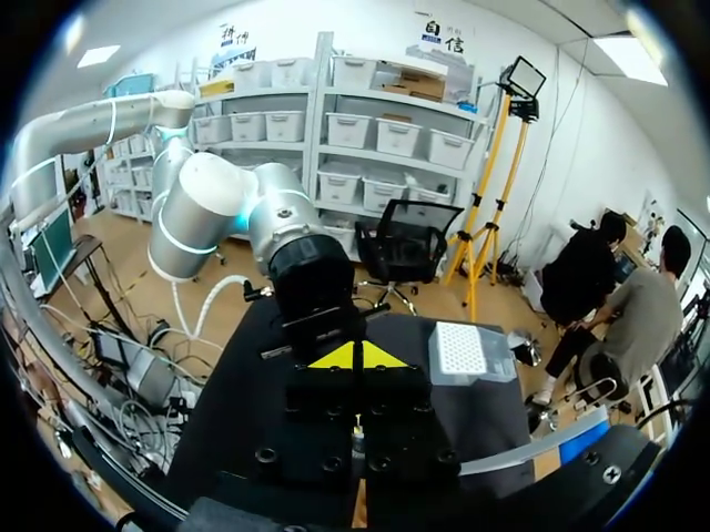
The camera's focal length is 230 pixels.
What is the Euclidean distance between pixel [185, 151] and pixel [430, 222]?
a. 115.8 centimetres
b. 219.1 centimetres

a.

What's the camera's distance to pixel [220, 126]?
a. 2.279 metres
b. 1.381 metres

b.

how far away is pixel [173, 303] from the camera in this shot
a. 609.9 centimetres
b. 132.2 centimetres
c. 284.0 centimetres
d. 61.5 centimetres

b.

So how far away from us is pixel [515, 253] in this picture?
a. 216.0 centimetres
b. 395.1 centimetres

a.

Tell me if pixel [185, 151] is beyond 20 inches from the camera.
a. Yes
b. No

b.

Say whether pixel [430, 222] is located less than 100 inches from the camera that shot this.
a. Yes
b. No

a.

